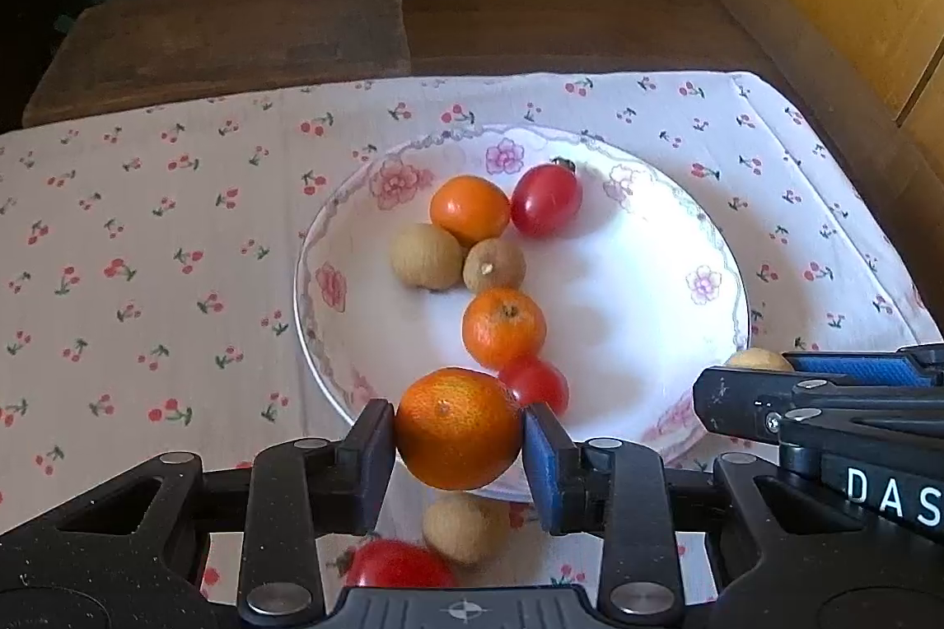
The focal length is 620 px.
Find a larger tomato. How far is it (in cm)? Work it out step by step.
Pixel: (546, 200)
Edge pixels: (546, 163), (546, 238)
Size in the image = 238 - 163 = 75 px
Real size ≈ 3.5 cm
Distance from the camera = focal length * real size / size in the image = 620 * 3.5 / 75 = 28.9 cm
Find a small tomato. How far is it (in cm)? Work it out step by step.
Pixel: (533, 383)
Edge pixels: (521, 364), (561, 414)
Size in the image = sqrt((561 - 521)^2 + (414 - 364)^2) = 64 px
Real size ≈ 2.4 cm
Distance from the camera = focal length * real size / size in the image = 620 * 2.4 / 64 = 23.2 cm
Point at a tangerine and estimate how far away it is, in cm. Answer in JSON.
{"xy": [457, 427], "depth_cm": 14.1}
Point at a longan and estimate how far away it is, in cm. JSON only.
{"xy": [466, 528], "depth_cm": 19.1}
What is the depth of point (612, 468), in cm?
10.0
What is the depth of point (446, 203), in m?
0.268
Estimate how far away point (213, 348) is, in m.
0.251
